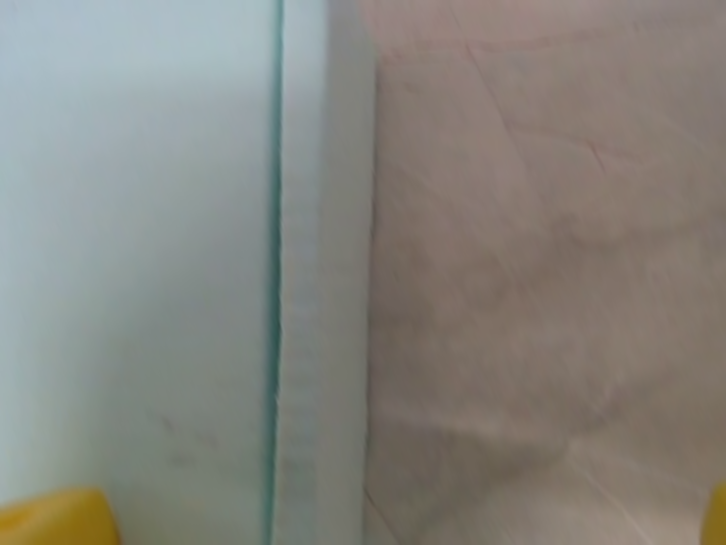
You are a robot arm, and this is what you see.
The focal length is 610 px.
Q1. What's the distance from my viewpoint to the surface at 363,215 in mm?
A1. Approximately 120 mm.

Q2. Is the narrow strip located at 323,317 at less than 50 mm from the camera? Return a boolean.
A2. False

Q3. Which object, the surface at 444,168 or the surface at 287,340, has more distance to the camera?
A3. I think the surface at 444,168.

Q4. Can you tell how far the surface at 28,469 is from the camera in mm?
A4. I'd estimate 100 mm.

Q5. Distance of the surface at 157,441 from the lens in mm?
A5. It's 95 mm away.

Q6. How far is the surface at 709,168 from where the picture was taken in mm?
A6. It's 111 mm away.

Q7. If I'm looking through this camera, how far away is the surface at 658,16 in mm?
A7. Close to 114 mm.

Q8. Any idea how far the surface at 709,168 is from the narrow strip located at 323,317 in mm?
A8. roughly 78 mm

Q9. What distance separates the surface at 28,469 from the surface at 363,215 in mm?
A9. About 72 mm apart.

